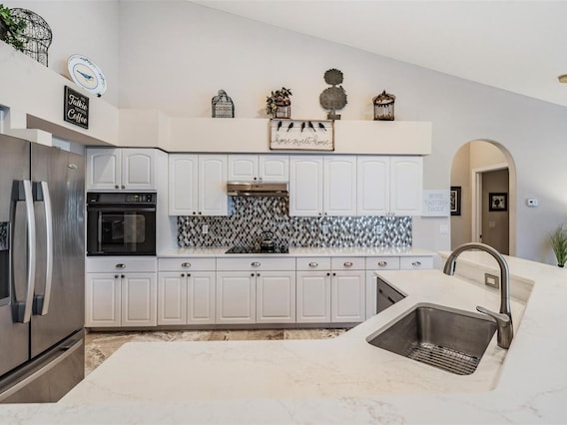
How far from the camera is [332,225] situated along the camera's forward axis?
3717 millimetres

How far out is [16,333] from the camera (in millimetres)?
1376

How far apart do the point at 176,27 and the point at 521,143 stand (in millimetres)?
4794

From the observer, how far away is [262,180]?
3427mm

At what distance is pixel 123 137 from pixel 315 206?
7.55 ft

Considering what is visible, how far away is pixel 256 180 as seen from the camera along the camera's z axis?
11.2 ft

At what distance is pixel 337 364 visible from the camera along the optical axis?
0.91 meters

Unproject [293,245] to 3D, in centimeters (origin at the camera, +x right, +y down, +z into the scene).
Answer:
(14, 44, 371)

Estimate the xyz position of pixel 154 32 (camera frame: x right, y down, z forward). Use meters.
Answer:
(-1.64, -2.30, 3.69)

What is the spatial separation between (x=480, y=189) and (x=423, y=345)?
502cm

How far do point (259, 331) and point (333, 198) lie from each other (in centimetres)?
178

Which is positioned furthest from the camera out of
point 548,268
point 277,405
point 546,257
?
point 546,257

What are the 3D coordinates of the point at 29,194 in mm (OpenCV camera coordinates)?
(-1183, -87, 1377)

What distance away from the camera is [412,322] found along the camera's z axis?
4.61ft

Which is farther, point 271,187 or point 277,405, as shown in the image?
point 271,187

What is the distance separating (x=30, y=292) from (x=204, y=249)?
7.06 feet

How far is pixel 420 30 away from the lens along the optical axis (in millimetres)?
3007

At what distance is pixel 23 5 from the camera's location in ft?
8.33

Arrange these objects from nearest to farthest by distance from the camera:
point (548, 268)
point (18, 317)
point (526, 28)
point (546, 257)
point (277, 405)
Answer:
point (277, 405)
point (18, 317)
point (548, 268)
point (526, 28)
point (546, 257)

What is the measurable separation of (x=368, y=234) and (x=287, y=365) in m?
3.00

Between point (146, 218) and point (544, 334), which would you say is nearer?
point (544, 334)

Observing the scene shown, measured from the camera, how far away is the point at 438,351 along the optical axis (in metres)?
1.37

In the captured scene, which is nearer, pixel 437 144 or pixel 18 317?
pixel 18 317
